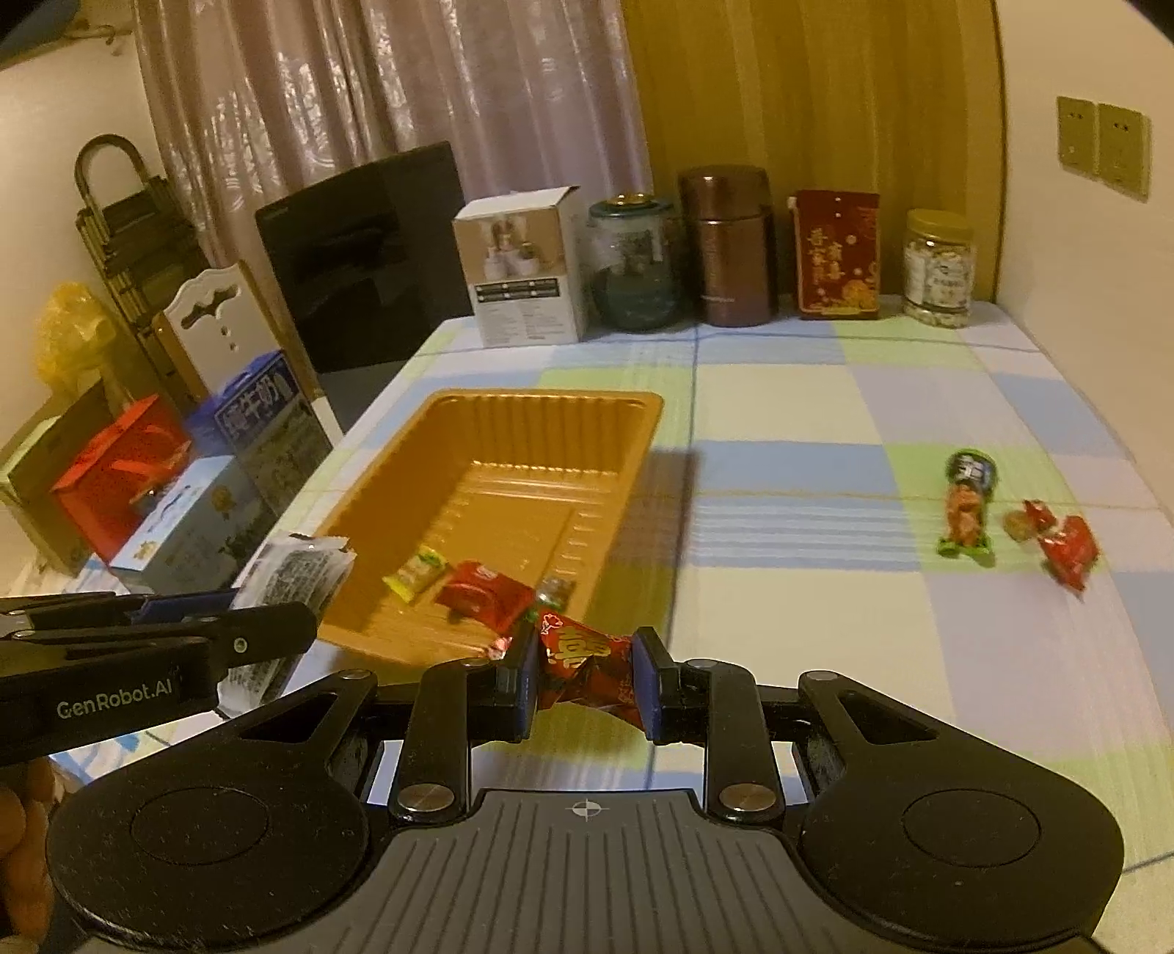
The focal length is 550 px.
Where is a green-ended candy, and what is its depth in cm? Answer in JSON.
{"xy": [967, 507], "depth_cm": 32.0}
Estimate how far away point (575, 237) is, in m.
0.60
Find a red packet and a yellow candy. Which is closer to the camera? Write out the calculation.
Red packet: at (485, 596), depth ≈ 34.4 cm
Yellow candy: at (419, 571), depth ≈ 38.7 cm
Compare the depths: 34.4 < 38.7
Answer: red packet
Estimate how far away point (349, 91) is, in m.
1.17
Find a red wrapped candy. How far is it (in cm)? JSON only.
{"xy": [584, 657], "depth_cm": 12.9}
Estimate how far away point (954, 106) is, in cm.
43.5
